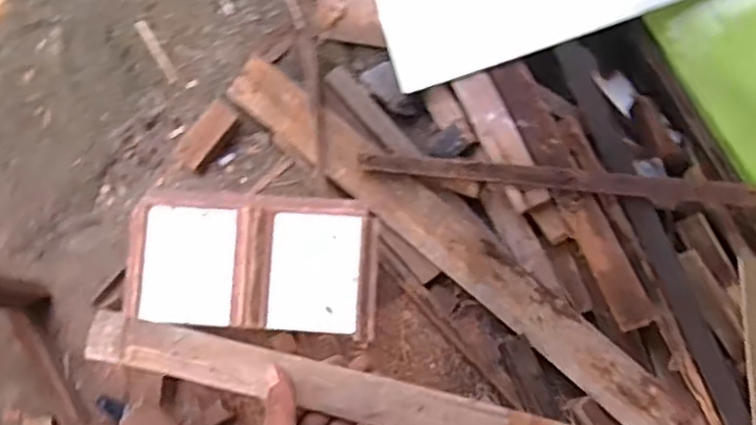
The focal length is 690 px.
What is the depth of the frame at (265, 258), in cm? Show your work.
Edges: (128, 254), (377, 274)
True size: about 37.9 cm
Apparent size = sqrt((377 - 128)^2 + (274 - 254)^2) = 250 px
Depth = focal length * true size / apparent size = 690 * 37.9 / 250 = 104.6 cm
